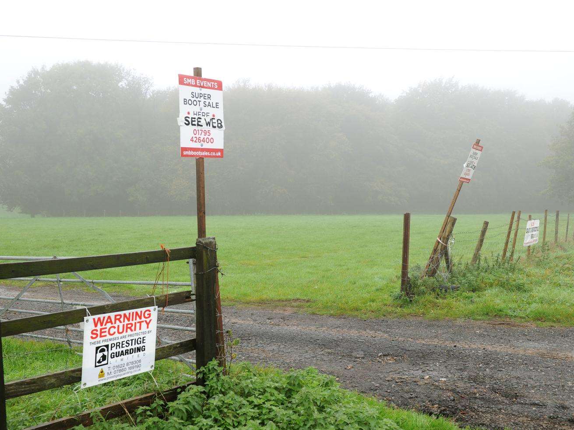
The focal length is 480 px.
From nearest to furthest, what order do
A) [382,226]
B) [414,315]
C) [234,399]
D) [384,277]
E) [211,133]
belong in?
[234,399]
[211,133]
[414,315]
[384,277]
[382,226]

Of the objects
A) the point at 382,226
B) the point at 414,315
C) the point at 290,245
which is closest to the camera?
the point at 414,315

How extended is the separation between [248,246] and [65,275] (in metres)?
8.60

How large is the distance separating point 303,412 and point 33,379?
7.03ft

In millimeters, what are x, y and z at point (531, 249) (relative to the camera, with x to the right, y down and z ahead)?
(8029, 1139, 15727)

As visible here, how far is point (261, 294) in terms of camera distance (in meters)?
11.2

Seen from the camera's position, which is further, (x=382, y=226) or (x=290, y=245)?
(x=382, y=226)

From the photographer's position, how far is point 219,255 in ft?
60.9

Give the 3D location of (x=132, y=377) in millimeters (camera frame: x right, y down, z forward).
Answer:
(-1639, 1732, 5029)

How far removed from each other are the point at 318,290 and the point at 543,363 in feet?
18.7

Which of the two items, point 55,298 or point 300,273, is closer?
point 55,298

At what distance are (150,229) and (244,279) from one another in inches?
716

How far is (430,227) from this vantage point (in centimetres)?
3323

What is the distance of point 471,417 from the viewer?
4.89 meters

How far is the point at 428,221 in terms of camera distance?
41074 millimetres

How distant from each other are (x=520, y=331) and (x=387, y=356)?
2718 mm

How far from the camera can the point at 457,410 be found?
5.04m

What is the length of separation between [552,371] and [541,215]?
59.7 meters

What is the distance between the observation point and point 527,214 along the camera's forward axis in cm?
6828

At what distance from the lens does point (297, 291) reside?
11.5 meters

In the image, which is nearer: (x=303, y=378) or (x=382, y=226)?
(x=303, y=378)

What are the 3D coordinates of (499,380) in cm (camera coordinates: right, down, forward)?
(261, 204, 586)

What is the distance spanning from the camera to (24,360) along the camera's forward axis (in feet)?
20.7
